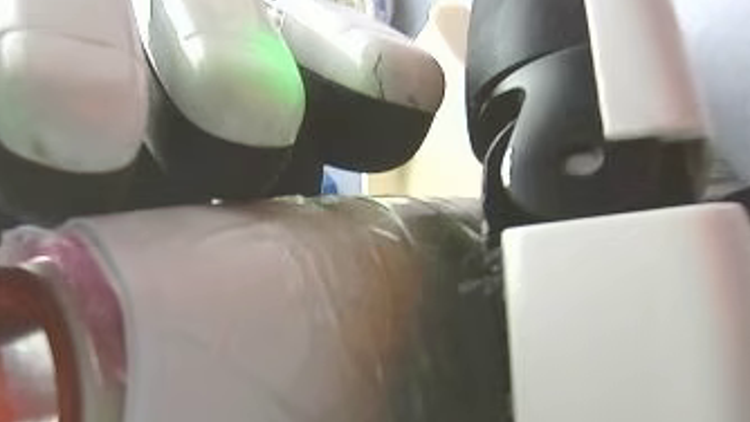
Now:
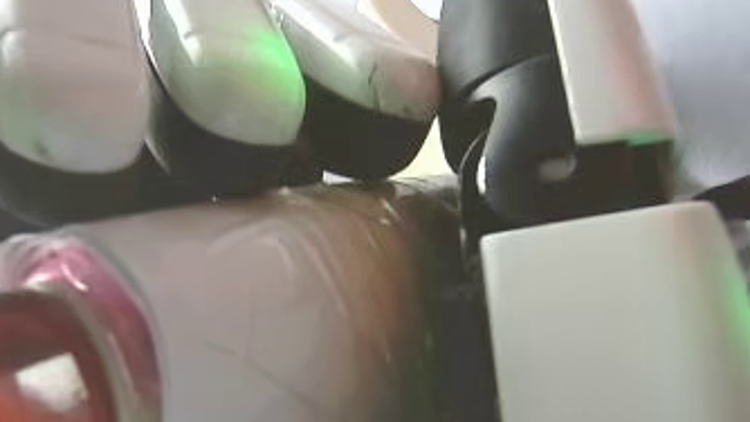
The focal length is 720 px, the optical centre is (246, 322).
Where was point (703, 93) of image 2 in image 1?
[732, 77]
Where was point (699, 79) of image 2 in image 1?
[729, 62]
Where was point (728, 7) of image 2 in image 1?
out of view
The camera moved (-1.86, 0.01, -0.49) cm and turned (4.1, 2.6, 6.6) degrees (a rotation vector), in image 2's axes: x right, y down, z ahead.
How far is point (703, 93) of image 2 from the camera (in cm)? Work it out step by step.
Match in image 1: (732, 77)
Lens distortion: too large to triangulate
Depth: about 21.0 cm
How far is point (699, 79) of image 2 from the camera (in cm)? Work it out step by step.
Match in image 1: (729, 62)
Lens distortion: too large to triangulate
Depth: about 21.0 cm
